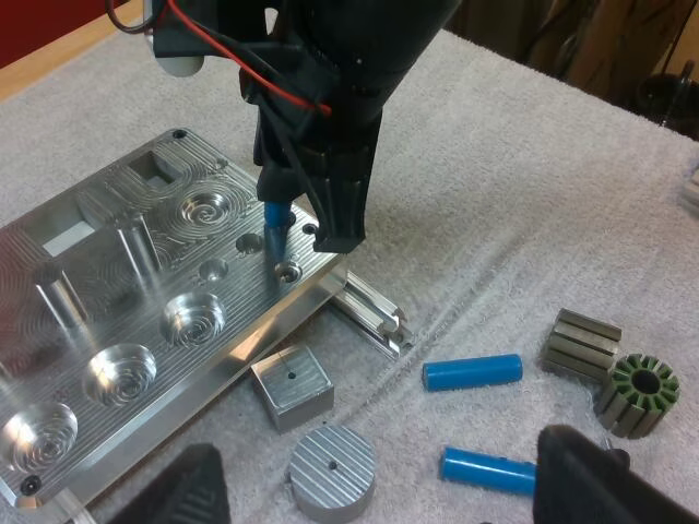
Sweeping across the image from its right edge, which of the blue cylinder @ (x=504, y=368) or the round metal disc @ (x=333, y=461) would the gripper draw level with first?
Answer:
the blue cylinder
If you trim the photo inward from its right edge, which gets cut off first, the round metal disc @ (x=333, y=461) or the blue cylinder @ (x=504, y=368)?
Answer:
the blue cylinder
In a NumPy image array indexed as img[row, col] with row 0 at the top, is the row index of the blue cylinder @ (x=504, y=368) smaller than that of the round metal disc @ (x=333, y=461)?
Answer:
yes
